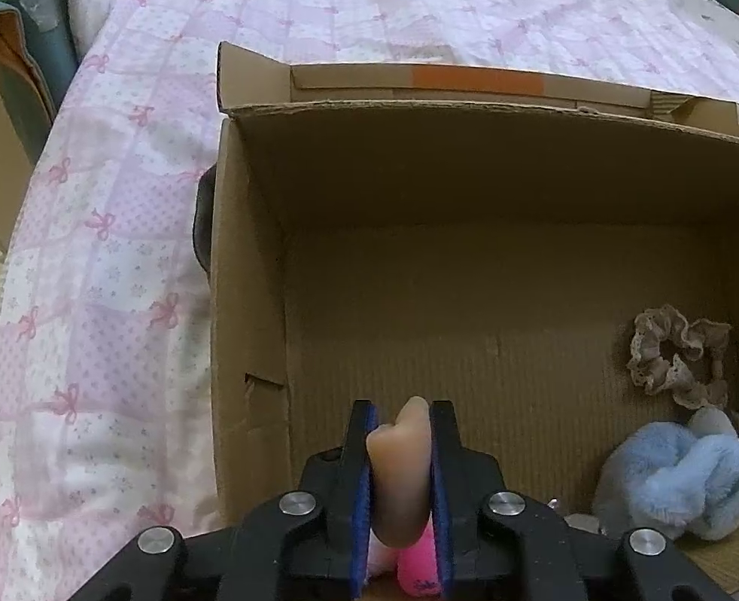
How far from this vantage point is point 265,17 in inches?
19.88

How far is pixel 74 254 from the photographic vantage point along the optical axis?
0.904 feet

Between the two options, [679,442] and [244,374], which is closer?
[244,374]

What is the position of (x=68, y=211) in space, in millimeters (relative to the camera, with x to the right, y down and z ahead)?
(-233, -67, 298)

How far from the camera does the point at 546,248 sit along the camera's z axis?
0.237 meters

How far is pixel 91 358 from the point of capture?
0.781 feet

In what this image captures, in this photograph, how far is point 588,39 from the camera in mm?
529

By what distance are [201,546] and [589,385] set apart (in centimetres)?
20.6

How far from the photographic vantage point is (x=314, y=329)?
226mm

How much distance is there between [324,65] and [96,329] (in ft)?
0.750

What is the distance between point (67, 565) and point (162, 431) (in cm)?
9.7

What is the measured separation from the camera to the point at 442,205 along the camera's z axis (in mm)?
213

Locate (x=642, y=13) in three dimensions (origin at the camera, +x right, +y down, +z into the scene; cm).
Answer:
(50.8, -54.6, 64.2)

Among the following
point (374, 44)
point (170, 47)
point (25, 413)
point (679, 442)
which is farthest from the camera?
point (374, 44)

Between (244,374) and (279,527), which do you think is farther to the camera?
(244,374)

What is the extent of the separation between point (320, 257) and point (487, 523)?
0.176m

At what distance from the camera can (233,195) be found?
139mm
